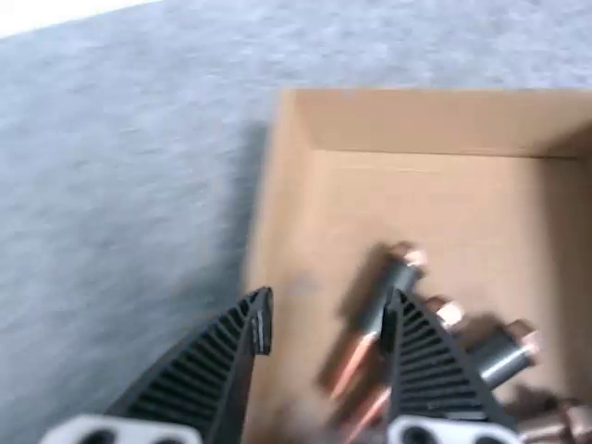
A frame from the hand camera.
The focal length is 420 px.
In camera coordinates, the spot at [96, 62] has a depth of 29.0 cm.
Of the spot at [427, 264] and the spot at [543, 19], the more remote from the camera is the spot at [543, 19].
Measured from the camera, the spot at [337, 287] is 20.1 cm away.
